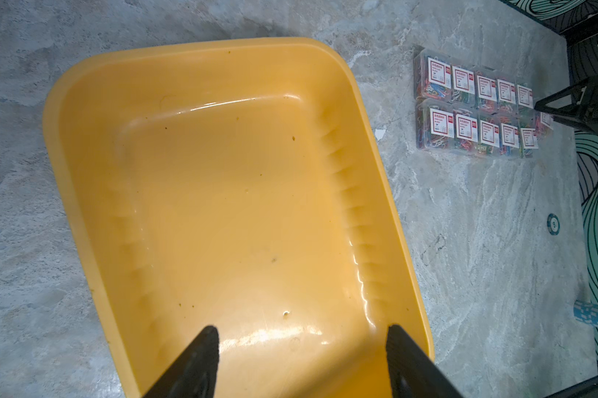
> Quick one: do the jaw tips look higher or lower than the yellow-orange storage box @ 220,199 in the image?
lower
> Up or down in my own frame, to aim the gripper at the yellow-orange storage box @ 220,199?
down
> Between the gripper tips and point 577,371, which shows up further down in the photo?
point 577,371
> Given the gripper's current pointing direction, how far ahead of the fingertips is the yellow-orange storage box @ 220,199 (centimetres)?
16.4 centimetres
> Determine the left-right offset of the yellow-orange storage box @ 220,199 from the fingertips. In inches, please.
left: 3.3 inches
